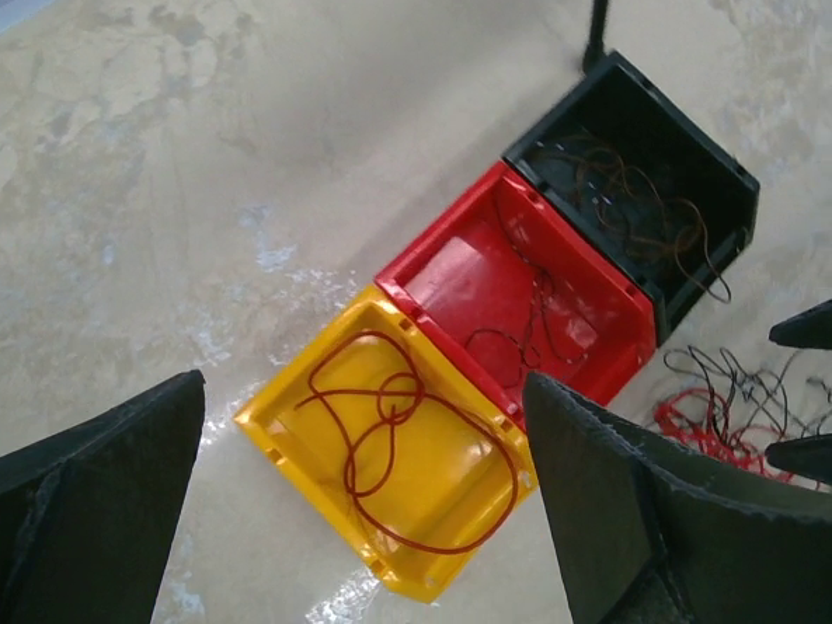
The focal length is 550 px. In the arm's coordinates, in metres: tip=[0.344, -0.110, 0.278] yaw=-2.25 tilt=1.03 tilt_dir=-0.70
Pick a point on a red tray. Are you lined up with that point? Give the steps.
Red tray: pixel (500, 281)
Where the gripper would land if it went straight down: (362, 392)
Gap right in the picture ≈ 0.106 m
Gap up in the picture ≈ 0.087 m
Picture right, in the arm's axes = (cos(yaw), sin(yaw)) = (cos(-2.25), sin(-2.25)) = (-0.628, -0.778)
Picture up, in the arm's axes = (-sin(yaw), cos(yaw)) = (0.778, -0.628)
Move = gap right · picture right + gap up · picture up = 0.106 · (-0.628, -0.778) + 0.087 · (0.778, -0.628) = (0.001, -0.137) m
Goal = tip + move = (0.344, -0.110) + (0.001, -0.137) = (0.345, -0.247) m
Distance to move = √(0.001² + (-0.137)²) = 0.137 m
Lined up (within 0.02 m)? 0.137 ≥ 0.02, so no
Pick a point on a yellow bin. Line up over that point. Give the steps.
Yellow bin: pixel (437, 467)
Where the gripper would land if it went straight down: (362, 392)
Gap right in the picture ≈ 0.055 m
Gap up in the picture ≈ -0.053 m
Picture right, in the arm's axes = (cos(yaw), sin(yaw)) = (cos(-2.25), sin(-2.25)) = (-0.628, -0.778)
Picture up, in the arm's axes = (-sin(yaw), cos(yaw)) = (0.778, -0.628)
Move = gap right · picture right + gap up · picture up = 0.055 · (-0.628, -0.778) + (-0.053) · (0.778, -0.628) = (-0.076, -0.010) m
Goal = tip + move = (0.344, -0.110) + (-0.076, -0.010) = (0.268, -0.120) m
Distance to move = √((-0.076)² + (-0.010)²) = 0.077 m
Already lined up (within 0.02 m)? 0.077 ≥ 0.02, so no
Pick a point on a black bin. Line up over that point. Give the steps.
Black bin: pixel (646, 187)
Where the gripper would land if it went straight down: (362, 392)
Gap right in the picture ≈ 0.229 m
Gap up in the picture ≈ 0.167 m
Picture right, in the arm's axes = (cos(yaw), sin(yaw)) = (cos(-2.25), sin(-2.25)) = (-0.628, -0.778)
Picture up, in the arm's axes = (-sin(yaw), cos(yaw)) = (0.778, -0.628)
Move = gap right · picture right + gap up · picture up = 0.229 · (-0.628, -0.778) + 0.167 · (0.778, -0.628) = (-0.014, -0.283) m
Goal = tip + move = (0.344, -0.110) + (-0.014, -0.283) = (0.330, -0.393) m
Distance to move = √((-0.014)² + (-0.283)²) = 0.283 m
Already lined up (within 0.02 m)? 0.283 ≥ 0.02, so no
